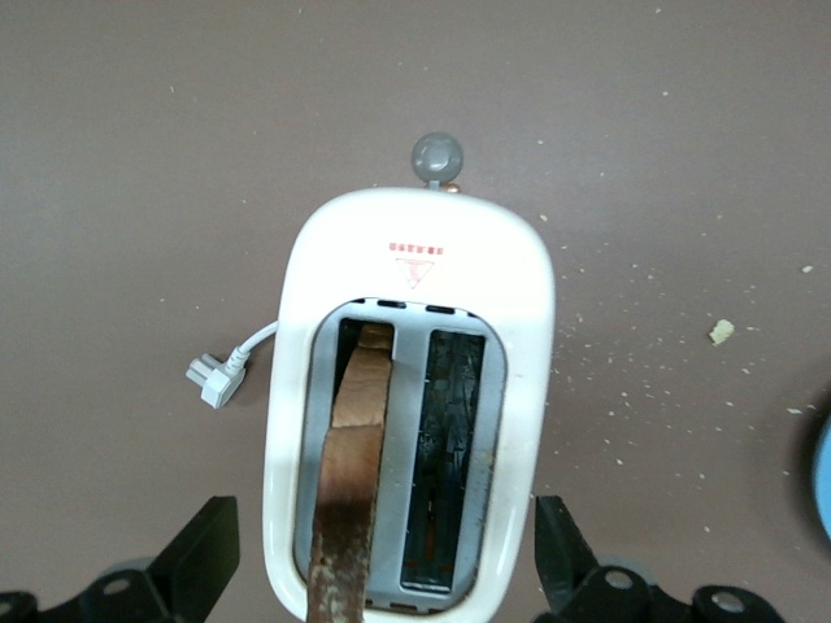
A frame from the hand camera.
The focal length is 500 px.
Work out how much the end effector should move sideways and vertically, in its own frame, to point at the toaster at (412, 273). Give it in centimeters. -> You'd move 0.7 cm to the right and 7.6 cm up.
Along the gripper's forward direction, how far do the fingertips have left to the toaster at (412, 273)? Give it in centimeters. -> Close to 6.4 cm.
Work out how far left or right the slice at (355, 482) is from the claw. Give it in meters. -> My estimate is 0.011 m to the left.
